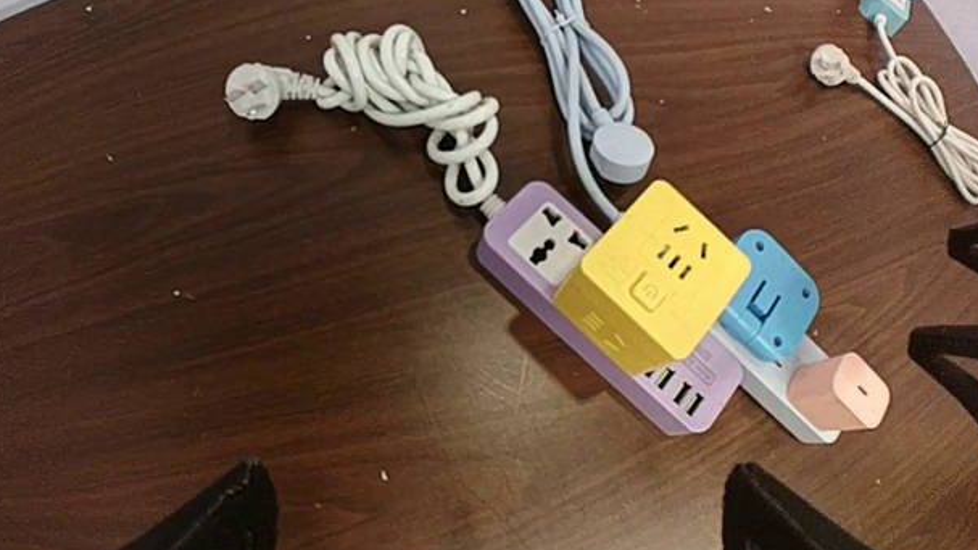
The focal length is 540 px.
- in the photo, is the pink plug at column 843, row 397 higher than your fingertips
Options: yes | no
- yes
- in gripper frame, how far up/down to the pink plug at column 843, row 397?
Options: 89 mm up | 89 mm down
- 89 mm down
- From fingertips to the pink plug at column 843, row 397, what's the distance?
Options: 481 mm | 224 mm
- 224 mm
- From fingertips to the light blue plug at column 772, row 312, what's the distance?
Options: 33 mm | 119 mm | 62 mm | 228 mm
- 228 mm
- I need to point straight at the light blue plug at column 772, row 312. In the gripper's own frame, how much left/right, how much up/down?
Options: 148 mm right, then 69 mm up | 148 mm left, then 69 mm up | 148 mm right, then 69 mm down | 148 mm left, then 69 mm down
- 148 mm right, then 69 mm down
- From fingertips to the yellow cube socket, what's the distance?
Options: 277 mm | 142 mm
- 142 mm
